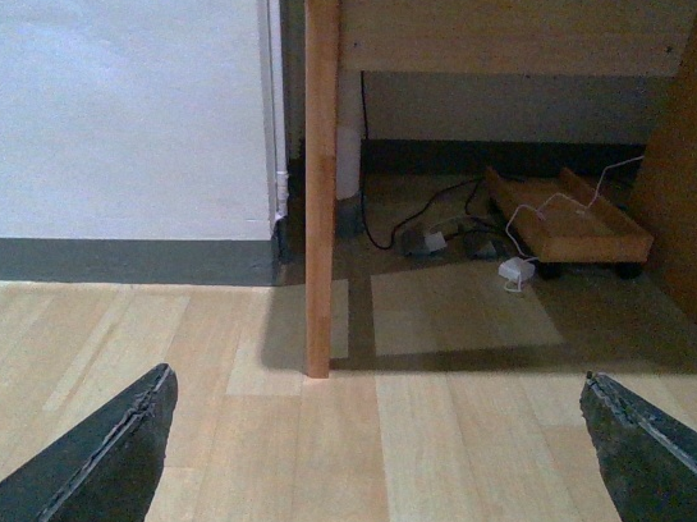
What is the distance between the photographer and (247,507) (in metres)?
0.64

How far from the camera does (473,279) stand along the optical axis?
1.15 meters

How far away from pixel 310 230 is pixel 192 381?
0.34 meters

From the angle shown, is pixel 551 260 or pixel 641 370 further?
pixel 551 260

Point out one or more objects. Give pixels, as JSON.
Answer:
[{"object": "white wall", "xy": [91, 94]}]

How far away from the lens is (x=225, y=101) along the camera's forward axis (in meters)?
0.91

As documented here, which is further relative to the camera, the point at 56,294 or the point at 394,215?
the point at 394,215

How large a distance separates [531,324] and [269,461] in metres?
0.58

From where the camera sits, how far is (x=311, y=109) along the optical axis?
0.65 m

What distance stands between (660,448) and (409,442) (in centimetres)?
70.4

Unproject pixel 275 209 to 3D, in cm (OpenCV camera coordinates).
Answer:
(-14.8, -10.4, 103.5)

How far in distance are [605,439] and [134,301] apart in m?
1.06

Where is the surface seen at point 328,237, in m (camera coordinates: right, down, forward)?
(-0.029, -0.032, 0.717)

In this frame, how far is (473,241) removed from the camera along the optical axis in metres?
1.29

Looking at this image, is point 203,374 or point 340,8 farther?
point 203,374

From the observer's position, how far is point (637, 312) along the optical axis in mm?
1054

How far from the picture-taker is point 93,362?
865 millimetres

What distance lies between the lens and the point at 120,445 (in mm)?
76
